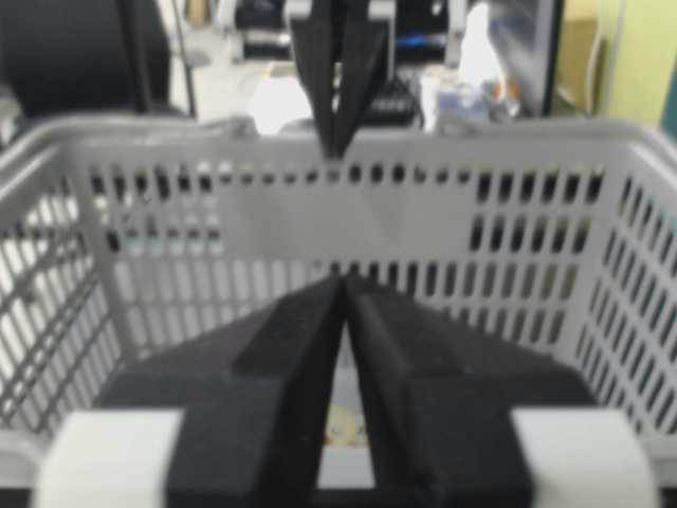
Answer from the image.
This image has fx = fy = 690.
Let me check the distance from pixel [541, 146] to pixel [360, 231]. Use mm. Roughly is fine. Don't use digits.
one hundred thirty-two millimetres
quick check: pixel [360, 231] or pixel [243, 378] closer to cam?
pixel [243, 378]
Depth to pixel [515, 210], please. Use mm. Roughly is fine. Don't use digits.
four hundred sixty-seven millimetres
